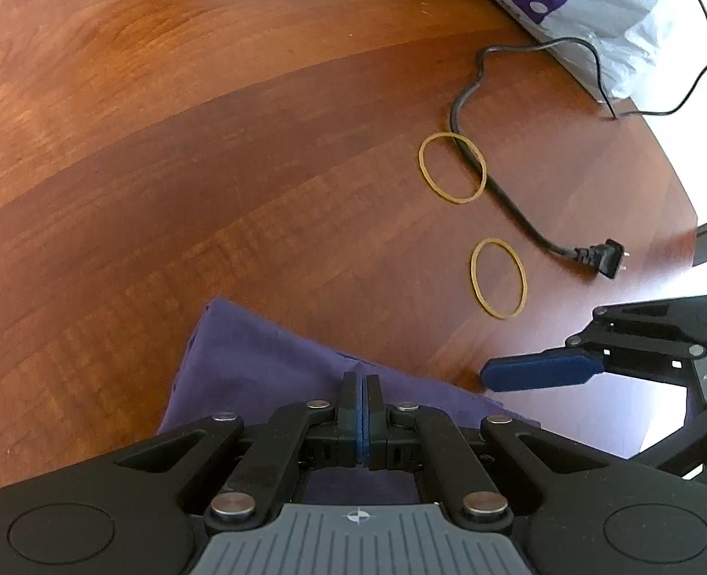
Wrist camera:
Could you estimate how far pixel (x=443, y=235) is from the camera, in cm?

I'd say 22 cm.

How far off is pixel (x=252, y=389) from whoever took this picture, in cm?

I'd say 15 cm.

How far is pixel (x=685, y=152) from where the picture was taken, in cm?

The depth is 45 cm.

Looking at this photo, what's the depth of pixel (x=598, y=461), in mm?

About 69 mm from the camera.

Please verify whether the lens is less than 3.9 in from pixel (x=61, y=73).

Nope.

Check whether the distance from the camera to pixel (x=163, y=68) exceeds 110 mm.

Yep.

